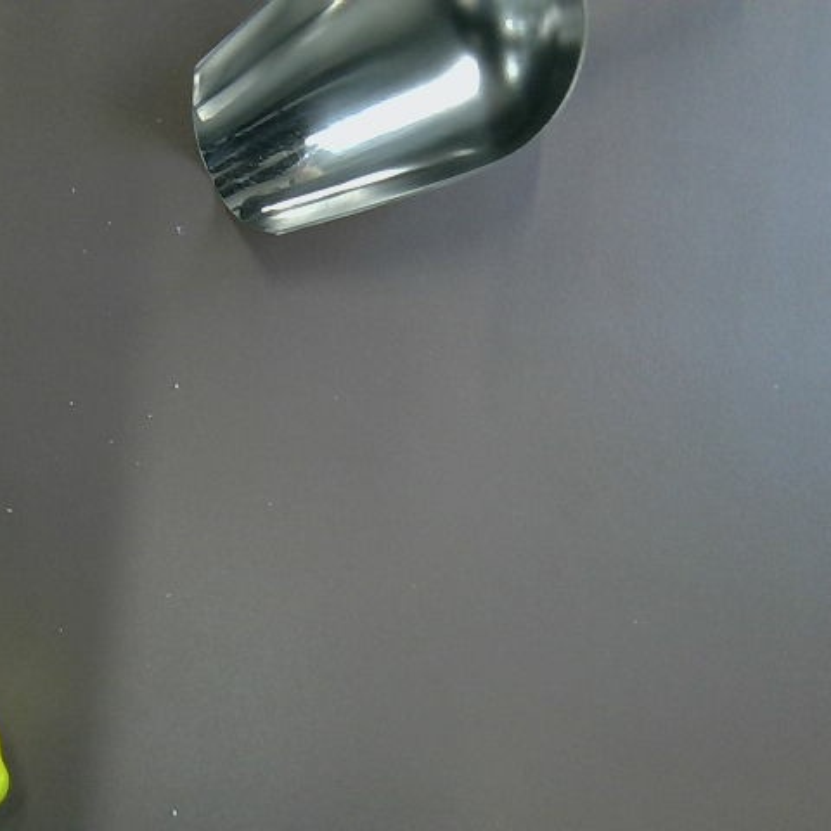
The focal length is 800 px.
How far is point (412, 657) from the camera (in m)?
0.342
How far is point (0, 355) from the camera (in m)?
0.323
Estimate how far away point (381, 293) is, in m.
0.328
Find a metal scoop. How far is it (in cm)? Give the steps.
Position in the image: (388, 96)
Endpoints: (193, 117), (551, 117)
Size in pixels = 551 - 193 = 358 px
Physical size ≈ 13.4 cm
Depth = focal length * physical size / size in pixels = 800 * 13.4 / 358 = 29.9 cm
